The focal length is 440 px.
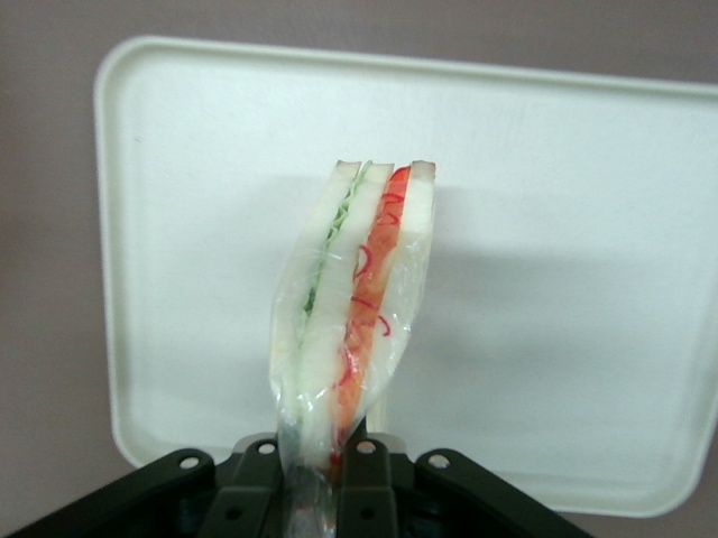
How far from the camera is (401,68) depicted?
234 millimetres

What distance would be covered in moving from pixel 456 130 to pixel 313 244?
127 mm

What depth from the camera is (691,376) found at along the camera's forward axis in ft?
0.886

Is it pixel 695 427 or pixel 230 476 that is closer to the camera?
pixel 230 476

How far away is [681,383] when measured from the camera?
0.890ft

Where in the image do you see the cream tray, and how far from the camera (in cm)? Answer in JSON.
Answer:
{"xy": [561, 224], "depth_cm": 25.0}

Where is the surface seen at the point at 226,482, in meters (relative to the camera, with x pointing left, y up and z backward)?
(0.034, -0.052, -0.107)

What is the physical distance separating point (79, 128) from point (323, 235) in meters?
0.183

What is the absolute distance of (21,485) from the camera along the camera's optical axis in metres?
0.302

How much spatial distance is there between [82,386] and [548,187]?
31.6 cm

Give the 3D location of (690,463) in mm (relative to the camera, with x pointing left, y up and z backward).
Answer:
(-215, -124, -284)

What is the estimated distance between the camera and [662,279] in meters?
0.256

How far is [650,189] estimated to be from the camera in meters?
0.245

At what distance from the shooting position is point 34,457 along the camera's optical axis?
29.7 centimetres

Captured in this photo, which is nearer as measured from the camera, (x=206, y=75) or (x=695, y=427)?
(x=206, y=75)

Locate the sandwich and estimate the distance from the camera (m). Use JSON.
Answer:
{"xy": [353, 303], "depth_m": 0.144}

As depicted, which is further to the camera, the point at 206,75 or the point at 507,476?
the point at 507,476

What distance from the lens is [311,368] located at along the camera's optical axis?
5.15 inches

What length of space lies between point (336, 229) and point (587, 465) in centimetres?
24.6
